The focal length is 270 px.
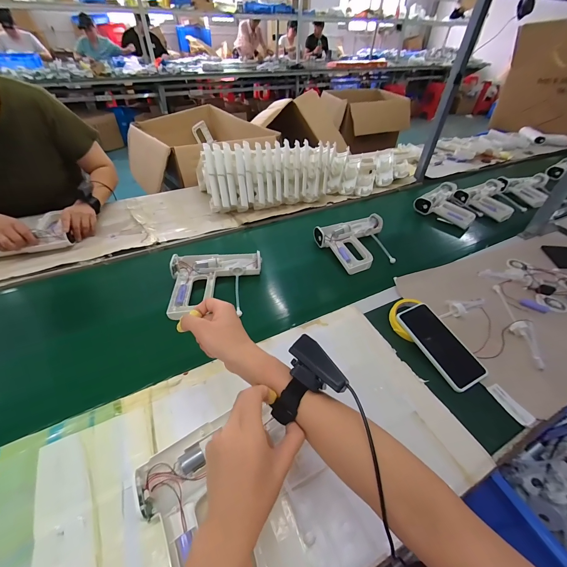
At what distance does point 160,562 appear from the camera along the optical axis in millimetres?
321

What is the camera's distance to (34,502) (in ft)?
1.151

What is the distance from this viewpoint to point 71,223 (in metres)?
0.769

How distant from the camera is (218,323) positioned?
13.11 inches

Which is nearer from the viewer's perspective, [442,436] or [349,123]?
[442,436]

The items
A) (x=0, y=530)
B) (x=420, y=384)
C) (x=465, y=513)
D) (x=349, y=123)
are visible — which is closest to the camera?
(x=465, y=513)

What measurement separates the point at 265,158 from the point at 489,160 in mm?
1322

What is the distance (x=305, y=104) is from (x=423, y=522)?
2388 millimetres

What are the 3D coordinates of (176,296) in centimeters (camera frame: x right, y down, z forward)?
(-23.8, 2.8, 61.4)

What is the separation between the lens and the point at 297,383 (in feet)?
0.957

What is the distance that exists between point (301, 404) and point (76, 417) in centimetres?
38.2

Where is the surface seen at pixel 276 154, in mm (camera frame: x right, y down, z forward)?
(-25, -451, 958)

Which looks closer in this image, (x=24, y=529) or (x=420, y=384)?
(x=24, y=529)

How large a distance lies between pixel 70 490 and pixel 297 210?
849 mm

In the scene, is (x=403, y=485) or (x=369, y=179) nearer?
(x=403, y=485)

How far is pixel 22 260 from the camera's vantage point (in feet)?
2.404

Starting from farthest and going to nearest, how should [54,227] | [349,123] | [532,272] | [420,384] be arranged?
1. [349,123]
2. [54,227]
3. [532,272]
4. [420,384]

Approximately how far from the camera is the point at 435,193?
105.1cm

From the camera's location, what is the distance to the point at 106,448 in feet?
1.302

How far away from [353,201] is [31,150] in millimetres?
1046

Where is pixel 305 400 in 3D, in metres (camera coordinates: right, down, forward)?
(0.023, 0.123, 0.290)

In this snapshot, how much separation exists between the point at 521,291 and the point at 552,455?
1.125ft

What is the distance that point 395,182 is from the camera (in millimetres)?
1141
